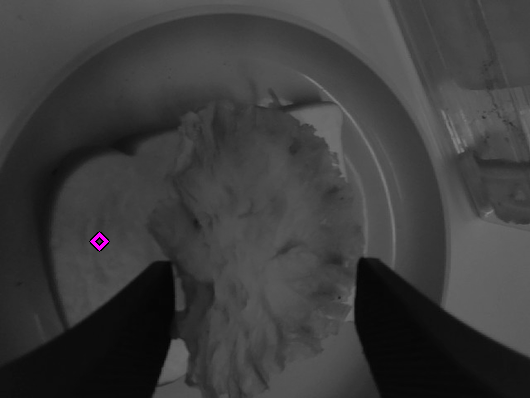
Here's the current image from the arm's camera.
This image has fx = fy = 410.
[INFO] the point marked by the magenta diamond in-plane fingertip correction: 0.056 m to the left / 0.003 m up
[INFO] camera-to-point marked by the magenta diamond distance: 0.142 m
